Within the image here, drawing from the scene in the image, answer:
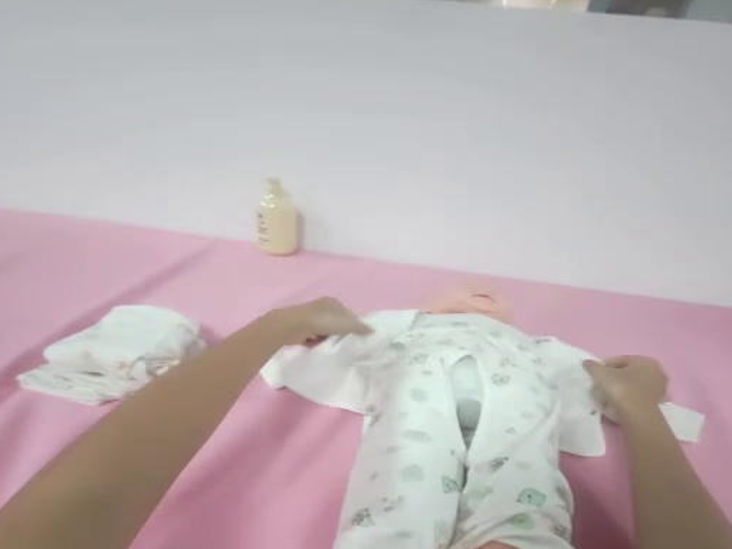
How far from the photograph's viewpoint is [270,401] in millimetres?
440

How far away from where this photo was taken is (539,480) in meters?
0.278

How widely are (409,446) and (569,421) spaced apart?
9.25 inches

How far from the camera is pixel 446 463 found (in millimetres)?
303

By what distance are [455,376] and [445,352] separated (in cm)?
3.1

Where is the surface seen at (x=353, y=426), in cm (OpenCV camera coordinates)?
(-1.3, 19.1, 39.9)

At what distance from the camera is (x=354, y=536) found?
25.1 centimetres

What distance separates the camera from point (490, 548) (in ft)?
0.800

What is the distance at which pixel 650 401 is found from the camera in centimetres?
36.7

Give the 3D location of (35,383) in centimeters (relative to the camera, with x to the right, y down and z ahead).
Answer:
(-33.5, 14.6, 44.6)

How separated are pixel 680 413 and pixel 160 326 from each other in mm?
598

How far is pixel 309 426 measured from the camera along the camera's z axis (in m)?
0.399

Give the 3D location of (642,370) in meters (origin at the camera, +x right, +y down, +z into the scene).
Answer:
(0.270, 0.121, 0.409)

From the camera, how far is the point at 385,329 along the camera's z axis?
19.77 inches

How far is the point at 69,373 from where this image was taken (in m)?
0.448
